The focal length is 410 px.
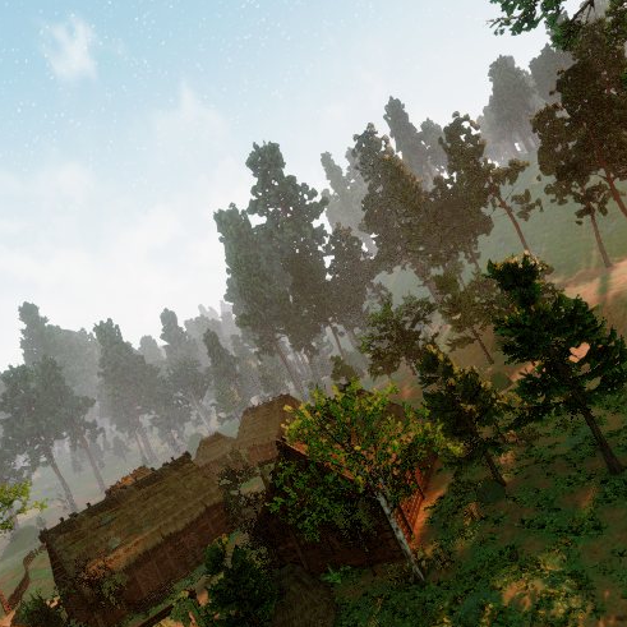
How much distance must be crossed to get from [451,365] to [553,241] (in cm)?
6713

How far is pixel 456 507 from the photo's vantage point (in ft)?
74.7

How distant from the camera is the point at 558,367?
1848 cm

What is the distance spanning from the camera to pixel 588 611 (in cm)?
1305

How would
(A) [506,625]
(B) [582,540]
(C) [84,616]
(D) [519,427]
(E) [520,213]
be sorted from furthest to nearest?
(E) [520,213]
(C) [84,616]
(D) [519,427]
(B) [582,540]
(A) [506,625]

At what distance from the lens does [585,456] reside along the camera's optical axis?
66.7 feet

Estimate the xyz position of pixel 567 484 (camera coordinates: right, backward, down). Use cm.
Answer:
(1268, -1922, 854)

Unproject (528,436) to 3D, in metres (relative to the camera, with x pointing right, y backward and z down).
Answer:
(14.92, -27.05, 8.54)

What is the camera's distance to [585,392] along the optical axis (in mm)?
20135

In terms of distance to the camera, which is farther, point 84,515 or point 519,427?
point 84,515

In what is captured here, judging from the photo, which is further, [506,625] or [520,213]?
[520,213]

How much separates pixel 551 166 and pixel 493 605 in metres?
56.6

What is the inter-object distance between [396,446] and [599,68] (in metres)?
58.9

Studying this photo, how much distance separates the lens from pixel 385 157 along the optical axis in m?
72.9

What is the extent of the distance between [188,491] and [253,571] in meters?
22.8

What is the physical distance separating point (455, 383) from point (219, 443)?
2067 inches

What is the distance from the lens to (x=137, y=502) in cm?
3627

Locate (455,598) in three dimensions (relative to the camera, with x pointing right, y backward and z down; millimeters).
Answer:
(6011, -16476, 12020)

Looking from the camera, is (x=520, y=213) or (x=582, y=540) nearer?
(x=582, y=540)

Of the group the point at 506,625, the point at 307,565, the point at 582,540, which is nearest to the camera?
the point at 506,625

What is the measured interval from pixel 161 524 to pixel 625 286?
173ft

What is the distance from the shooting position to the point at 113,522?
34.1m

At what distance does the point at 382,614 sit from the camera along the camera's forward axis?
17.7 m
